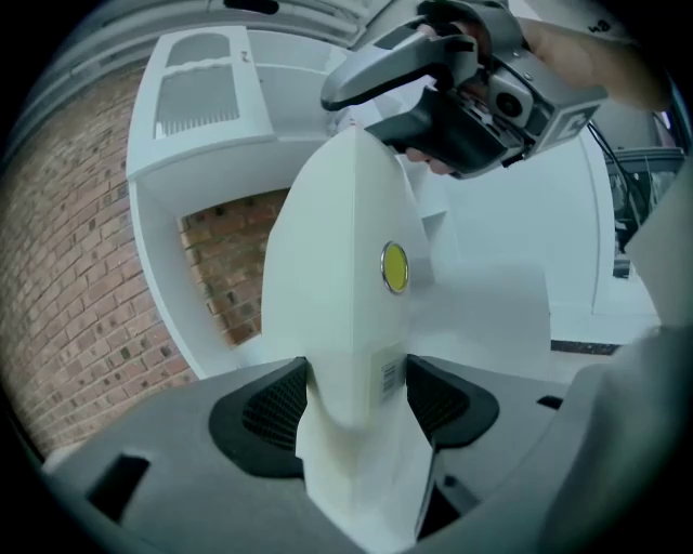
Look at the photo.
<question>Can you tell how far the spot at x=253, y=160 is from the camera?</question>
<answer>~29.3 centimeters</answer>
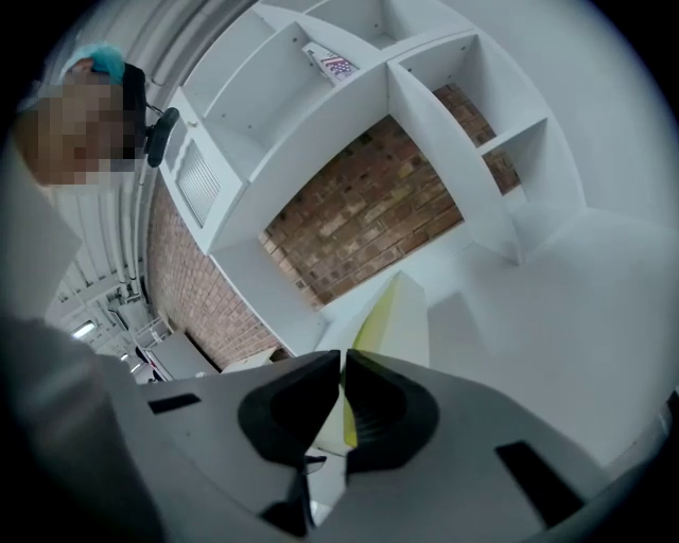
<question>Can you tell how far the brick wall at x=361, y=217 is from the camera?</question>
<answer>~58.6 centimeters</answer>
